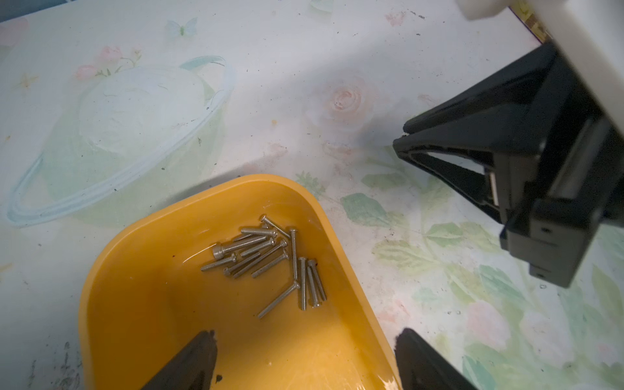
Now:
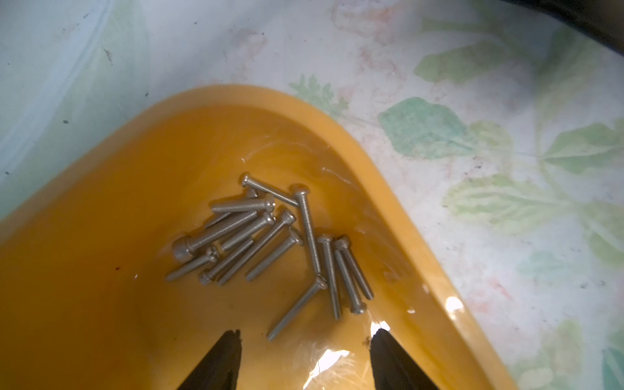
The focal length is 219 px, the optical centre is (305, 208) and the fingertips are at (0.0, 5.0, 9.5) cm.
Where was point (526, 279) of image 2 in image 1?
[417, 303]
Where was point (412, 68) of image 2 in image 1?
[360, 179]
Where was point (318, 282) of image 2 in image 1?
[294, 283]
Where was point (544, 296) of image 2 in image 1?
[427, 316]
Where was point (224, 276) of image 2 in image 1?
[238, 272]
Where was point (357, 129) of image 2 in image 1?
[328, 203]
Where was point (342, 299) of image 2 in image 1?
[307, 298]
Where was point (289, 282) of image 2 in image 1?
[277, 283]
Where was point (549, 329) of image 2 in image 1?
[430, 338]
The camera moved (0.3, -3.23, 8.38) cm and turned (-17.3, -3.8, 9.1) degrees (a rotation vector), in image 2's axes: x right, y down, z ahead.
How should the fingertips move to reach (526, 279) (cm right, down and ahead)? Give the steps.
In image 1: (417, 303)
Lens distortion: small
Without the rotation = (417, 303) rotated by (17.3, 3.8, -9.1) degrees = (436, 215)
Parallax in x = 436 - 526 = -90 px
Pixels from centre = 436 - 305 = 131 px
Depth = (focal length * move right - pixels from centre * move ahead) / parallax = (219 * 0.3 - 131 * 8.38) / (-90) = (65.7 - 1097.78) / (-90) = -1032.08 / (-90) = 11.5 cm
Right of the camera: about 11.7 cm
Down from the camera: about 3.4 cm
From the fingertips = (right, down, depth) - fingertips = (11.7, 3.4, 11.5) - (0.0, 5.0, 9.5) = (11.7, -1.6, 2.0) cm
Would closing now pinch that exact spot? no
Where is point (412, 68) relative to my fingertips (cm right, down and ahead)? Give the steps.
In image 1: (360, 179)
Lens distortion: small
Without the rotation = (360, 179) rotated by (17.3, 3.8, -9.1) degrees = (371, 94)
Parallax in x = 371 - 412 = -41 px
Pixels from centre = 371 - 305 = 66 px
Depth = (focal length * move right - pixels from centre * move ahead) / parallax = (219 * 0.3 - 66 * 8.38) / (-41) = (65.7 - 553.08) / (-41) = -487.38 / (-41) = 11.9 cm
Right of the camera: about 5.9 cm
Down from the camera: about -7.2 cm
From the fingertips = (right, down, depth) - fingertips = (5.9, -7.2, 11.9) - (0.0, 5.0, 9.5) = (5.9, -12.2, 2.4) cm
Would closing now pinch that exact spot? no
